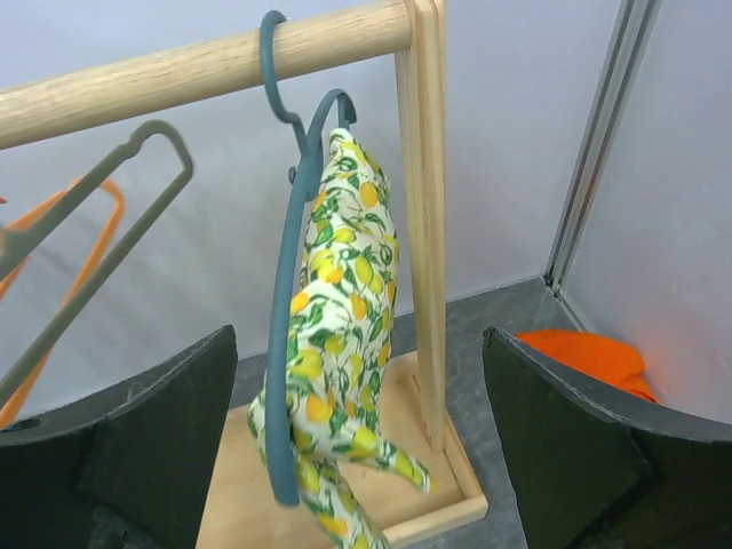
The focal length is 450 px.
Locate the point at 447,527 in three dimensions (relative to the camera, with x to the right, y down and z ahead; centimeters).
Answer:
(10.6, 32.0, 56.3)

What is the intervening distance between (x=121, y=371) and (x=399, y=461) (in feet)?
2.031

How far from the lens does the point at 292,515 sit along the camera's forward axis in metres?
0.604

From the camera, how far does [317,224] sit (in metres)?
0.401

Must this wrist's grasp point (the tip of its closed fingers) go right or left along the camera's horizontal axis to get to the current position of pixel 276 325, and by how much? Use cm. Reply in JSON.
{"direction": "left", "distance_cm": 4.6}

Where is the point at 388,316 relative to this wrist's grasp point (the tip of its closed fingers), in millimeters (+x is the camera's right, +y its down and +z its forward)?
(23, 15, 242)

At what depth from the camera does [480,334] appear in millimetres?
781

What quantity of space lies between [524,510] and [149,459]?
8.9 centimetres

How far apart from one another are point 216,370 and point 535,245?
76.1 cm

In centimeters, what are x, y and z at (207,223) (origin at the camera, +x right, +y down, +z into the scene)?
(-20.7, -6.9, 59.3)

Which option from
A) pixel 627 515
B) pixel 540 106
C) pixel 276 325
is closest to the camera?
pixel 627 515

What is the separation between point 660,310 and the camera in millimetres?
611

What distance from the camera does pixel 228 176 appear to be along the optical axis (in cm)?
55.4

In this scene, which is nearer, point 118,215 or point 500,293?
point 118,215

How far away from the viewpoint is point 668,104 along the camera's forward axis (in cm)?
51.5

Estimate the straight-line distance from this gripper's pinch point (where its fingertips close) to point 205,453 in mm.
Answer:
57

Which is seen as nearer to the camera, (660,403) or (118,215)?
(118,215)

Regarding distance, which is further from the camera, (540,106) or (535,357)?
(540,106)

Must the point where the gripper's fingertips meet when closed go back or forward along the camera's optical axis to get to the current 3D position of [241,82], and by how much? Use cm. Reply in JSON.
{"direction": "forward", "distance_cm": 9.1}

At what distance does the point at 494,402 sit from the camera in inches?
5.29

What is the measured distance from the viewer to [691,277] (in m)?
0.545

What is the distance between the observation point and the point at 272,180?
1.880ft

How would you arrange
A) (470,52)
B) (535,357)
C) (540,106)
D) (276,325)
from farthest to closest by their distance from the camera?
(540,106) > (470,52) > (276,325) > (535,357)

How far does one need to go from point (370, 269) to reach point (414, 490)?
15.04 inches

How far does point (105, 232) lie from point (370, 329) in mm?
400

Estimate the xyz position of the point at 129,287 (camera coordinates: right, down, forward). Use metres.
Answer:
(-0.334, 0.017, 0.635)

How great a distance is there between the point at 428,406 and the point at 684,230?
38.0 centimetres
